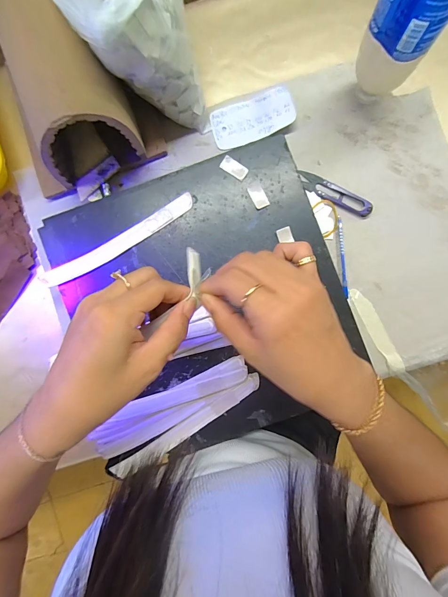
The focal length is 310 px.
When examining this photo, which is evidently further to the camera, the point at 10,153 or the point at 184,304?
the point at 10,153

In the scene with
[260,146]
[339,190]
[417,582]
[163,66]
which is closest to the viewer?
[417,582]

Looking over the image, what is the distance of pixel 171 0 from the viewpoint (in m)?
0.276

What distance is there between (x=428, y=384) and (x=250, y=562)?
1.613 ft

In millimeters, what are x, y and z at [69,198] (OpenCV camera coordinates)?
(-200, -129, 395)

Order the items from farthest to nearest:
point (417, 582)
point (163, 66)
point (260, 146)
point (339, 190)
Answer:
point (339, 190)
point (260, 146)
point (163, 66)
point (417, 582)

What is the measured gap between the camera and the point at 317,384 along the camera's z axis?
198 millimetres

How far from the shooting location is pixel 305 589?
6.71 inches

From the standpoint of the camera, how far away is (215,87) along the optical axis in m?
0.397

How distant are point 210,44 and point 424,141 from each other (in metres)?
0.295

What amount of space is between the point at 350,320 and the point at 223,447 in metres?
0.202

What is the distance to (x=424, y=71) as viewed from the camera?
38.0 centimetres

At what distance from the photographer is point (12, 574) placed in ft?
0.849

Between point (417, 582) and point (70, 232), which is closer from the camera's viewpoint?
point (417, 582)

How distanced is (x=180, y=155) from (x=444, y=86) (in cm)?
34.1

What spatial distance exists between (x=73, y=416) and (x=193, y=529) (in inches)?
4.47

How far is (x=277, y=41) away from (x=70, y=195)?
330 millimetres

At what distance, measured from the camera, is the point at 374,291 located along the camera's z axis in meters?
0.382

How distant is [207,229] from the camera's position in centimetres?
34.7

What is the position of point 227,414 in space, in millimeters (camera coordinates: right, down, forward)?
(3, 132, 346)

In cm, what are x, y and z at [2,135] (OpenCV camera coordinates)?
(-29.4, -21.7, 40.5)

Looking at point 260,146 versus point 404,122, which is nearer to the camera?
point 260,146

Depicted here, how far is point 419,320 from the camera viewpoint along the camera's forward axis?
38.3 cm
